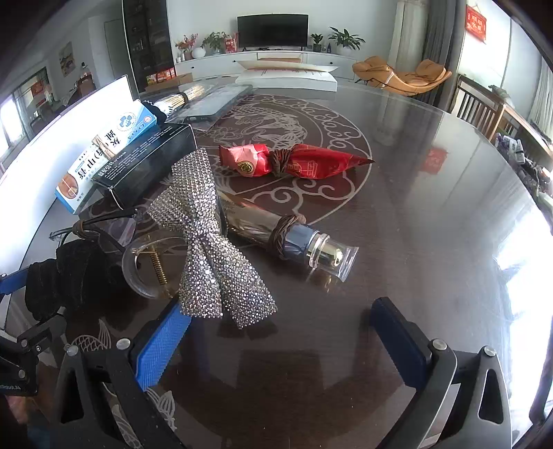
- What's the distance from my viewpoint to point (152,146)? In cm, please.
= 16
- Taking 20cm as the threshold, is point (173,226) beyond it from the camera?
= Nope.
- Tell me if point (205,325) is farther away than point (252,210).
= Nope.
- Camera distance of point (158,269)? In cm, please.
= 12
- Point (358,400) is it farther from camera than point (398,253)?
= Nope.
